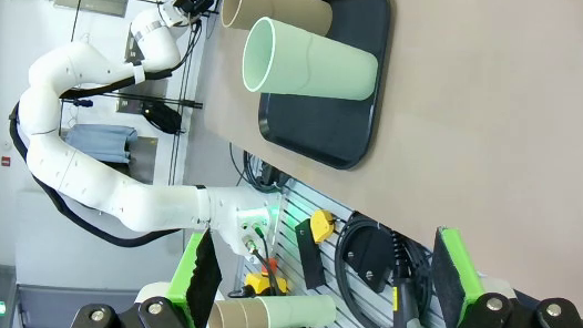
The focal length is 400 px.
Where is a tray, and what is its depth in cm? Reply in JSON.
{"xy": [330, 130], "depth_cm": 59.3}
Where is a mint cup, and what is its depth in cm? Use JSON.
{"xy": [288, 60], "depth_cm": 42.9}
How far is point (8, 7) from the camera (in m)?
3.035
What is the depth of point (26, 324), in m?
3.588
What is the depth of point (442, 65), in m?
0.427
